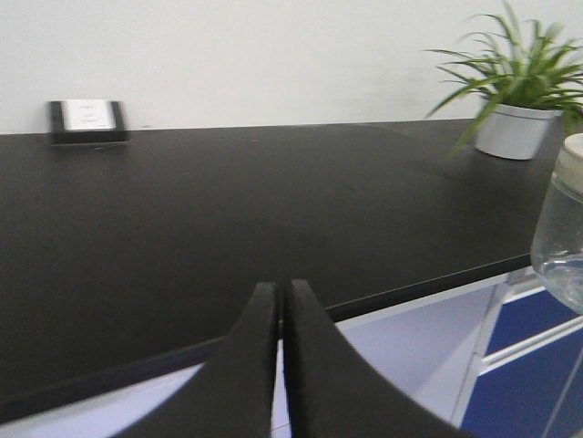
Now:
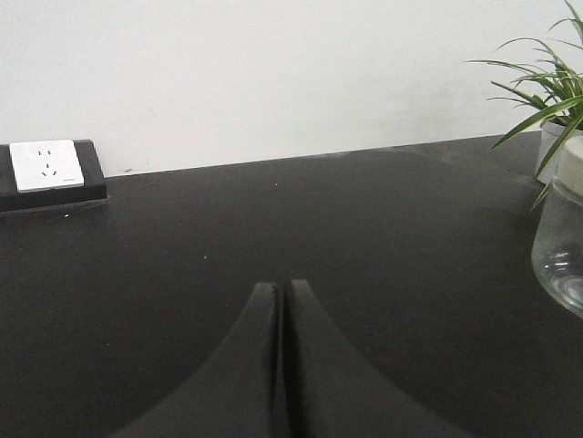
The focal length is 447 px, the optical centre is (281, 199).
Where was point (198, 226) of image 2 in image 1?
[190, 159]
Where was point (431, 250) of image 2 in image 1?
[357, 181]
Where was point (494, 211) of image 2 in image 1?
[424, 164]
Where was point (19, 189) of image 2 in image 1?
[66, 129]
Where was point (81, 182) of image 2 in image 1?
[111, 127]
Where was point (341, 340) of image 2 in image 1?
on the gripper
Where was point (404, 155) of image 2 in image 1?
[373, 129]
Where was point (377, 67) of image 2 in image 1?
[350, 55]
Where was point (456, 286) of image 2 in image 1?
[362, 199]
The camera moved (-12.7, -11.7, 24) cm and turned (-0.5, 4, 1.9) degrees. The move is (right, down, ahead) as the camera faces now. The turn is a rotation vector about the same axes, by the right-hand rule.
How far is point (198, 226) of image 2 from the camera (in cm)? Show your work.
Match in image 1: (190, 159)
Lens distortion: small
Without the rotation = (190, 159) rotated by (0.5, -4, -1.9) degrees = (156, 158)
Disparity in y = 158 − 226 = -68 px
Pixels from centre = 158 − 199 = -41 px
Depth = (focal length × move down − pixels from centre × move ahead) ÷ disparity = (447 × (-11.7) − (-41) × 24) ÷ (-68) = (-5229.9 − (-984)) ÷ (-68) = -4245.9 ÷ (-68) = 62.4 cm
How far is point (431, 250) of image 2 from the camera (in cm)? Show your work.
Match in image 1: (357, 181)
Lens distortion: small
Without the rotation = (357, 181) rotated by (0.5, -4, -1.9) degrees = (325, 175)
Disparity in x = 325 − 431 = -106 px
Pixels from centre = 325 − 281 = 44 px
Depth = (focal length × move right − pixels from centre × move ahead) ÷ disparity = (447 × (-12.7) − 44 × 24) ÷ (-106) = (-5676.9 − 1056) ÷ (-106) = -6732.9 ÷ (-106) = 63.5 cm
